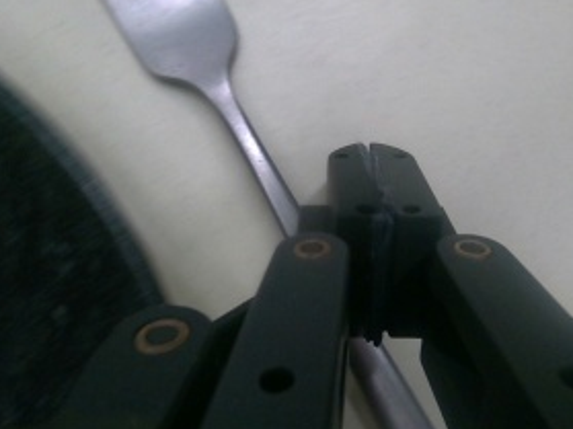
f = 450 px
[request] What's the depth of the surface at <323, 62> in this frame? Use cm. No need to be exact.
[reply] The surface at <323, 62> has a depth from the camera of 11 centimeters.
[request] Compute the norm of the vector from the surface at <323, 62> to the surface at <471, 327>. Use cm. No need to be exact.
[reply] The real-world distance between the surface at <323, 62> and the surface at <471, 327> is approximately 8 centimeters.
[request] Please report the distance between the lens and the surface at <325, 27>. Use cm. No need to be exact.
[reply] The surface at <325, 27> sits 11 centimeters from the camera.
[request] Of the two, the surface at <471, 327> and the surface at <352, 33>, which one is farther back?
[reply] Between the surface at <471, 327> and the surface at <352, 33>, the greater distance from the camera belongs to the surface at <352, 33>.
